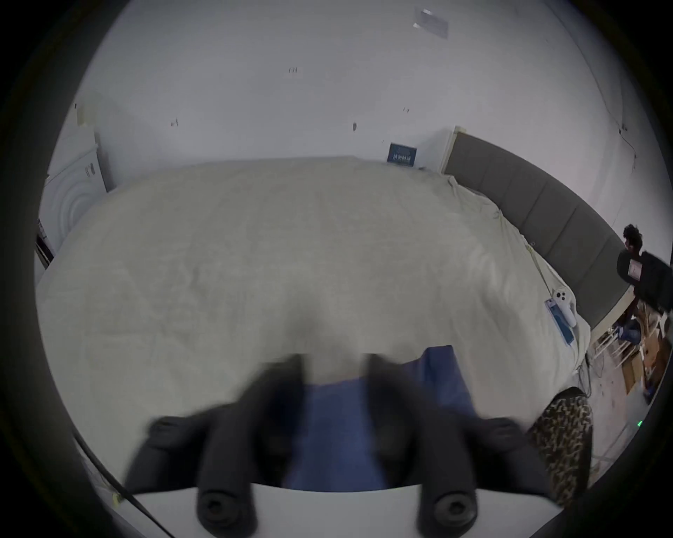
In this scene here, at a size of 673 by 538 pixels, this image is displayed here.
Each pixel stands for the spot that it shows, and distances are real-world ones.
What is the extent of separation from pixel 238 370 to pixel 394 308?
24.3 centimetres

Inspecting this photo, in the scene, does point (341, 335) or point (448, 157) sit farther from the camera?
point (448, 157)

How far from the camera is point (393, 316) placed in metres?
0.294

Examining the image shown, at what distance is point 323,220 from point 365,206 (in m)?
0.149

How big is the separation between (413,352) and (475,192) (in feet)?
2.928

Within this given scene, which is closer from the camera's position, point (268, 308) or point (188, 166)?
point (268, 308)

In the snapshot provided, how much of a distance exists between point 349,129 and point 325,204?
683mm

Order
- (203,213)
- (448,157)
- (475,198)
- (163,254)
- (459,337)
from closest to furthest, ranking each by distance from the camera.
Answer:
(459,337), (163,254), (203,213), (475,198), (448,157)

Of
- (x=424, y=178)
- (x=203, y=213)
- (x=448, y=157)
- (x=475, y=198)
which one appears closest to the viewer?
(x=203, y=213)

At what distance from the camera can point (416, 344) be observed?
265 mm

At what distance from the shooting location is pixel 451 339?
0.273 metres

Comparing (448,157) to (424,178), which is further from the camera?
(448,157)

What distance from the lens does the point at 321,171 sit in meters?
0.704

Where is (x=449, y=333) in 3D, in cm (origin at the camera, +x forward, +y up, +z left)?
(28.1, -10.5, -18.3)

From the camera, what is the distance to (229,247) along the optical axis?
34.8 centimetres

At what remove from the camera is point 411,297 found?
32.3 cm

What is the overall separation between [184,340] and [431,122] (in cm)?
139.4

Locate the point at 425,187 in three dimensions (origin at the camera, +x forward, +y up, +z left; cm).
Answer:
(72.4, 34.0, -36.3)

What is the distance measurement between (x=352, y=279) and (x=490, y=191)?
852mm

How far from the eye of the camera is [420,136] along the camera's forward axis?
36.70 inches

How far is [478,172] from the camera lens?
0.740 m

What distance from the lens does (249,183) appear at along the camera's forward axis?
1.873 ft

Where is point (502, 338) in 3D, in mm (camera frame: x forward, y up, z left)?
(277, -131, -314)
